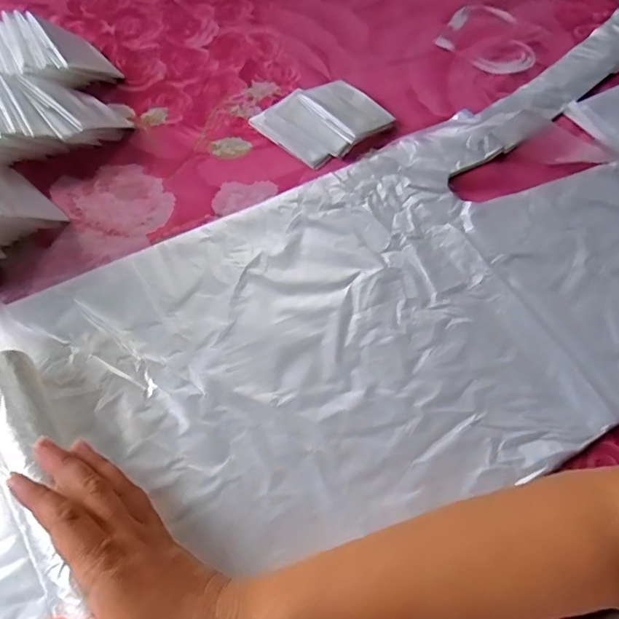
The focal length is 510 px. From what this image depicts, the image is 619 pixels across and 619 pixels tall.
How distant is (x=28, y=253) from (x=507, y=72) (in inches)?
20.78

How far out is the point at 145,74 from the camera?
1.706ft

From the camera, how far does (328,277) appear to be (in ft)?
1.371

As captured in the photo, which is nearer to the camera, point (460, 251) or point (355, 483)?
point (355, 483)

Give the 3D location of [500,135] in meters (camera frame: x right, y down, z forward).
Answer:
(0.185, -0.168, 0.489)

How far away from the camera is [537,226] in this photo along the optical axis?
1.481ft

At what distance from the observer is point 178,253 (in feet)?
1.355

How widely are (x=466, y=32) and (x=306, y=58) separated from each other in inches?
7.78

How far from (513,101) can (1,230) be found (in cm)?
50.0

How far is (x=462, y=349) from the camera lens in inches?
15.37

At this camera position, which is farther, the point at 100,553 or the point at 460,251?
the point at 460,251

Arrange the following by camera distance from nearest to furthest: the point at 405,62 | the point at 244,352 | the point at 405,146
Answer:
the point at 244,352, the point at 405,146, the point at 405,62

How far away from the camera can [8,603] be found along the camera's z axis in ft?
0.947

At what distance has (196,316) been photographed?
39.0 centimetres

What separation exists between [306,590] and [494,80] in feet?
1.760

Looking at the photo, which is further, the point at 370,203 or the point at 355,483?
the point at 370,203

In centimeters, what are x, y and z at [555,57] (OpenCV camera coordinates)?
(28.9, -29.5, 59.3)

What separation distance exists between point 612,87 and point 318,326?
455 millimetres

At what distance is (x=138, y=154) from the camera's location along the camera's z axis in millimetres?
470

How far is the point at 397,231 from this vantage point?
0.442 meters

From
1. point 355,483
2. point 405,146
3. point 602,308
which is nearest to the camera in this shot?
point 355,483

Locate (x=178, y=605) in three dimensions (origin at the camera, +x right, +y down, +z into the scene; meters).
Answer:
(-0.063, 0.142, 0.242)

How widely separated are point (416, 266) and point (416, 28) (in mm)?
330
